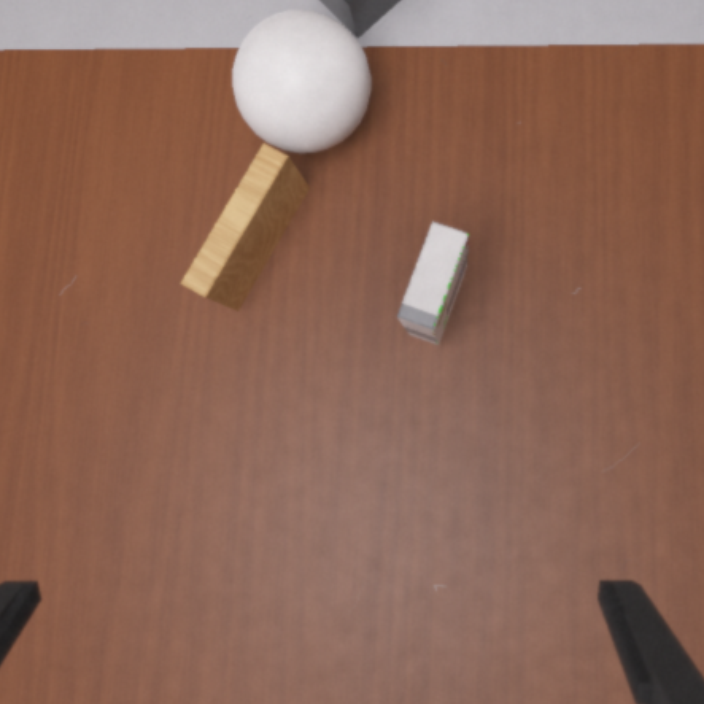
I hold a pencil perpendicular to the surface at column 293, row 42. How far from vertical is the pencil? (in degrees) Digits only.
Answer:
9
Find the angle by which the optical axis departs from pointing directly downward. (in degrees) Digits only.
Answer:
10
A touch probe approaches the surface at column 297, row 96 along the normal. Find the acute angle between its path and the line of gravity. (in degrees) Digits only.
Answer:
36
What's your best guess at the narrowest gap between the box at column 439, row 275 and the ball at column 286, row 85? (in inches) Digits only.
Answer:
3
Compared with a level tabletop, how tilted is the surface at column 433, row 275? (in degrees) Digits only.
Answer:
0
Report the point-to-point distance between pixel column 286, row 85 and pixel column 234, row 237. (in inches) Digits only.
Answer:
3
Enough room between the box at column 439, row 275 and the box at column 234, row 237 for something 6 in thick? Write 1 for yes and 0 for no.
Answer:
0
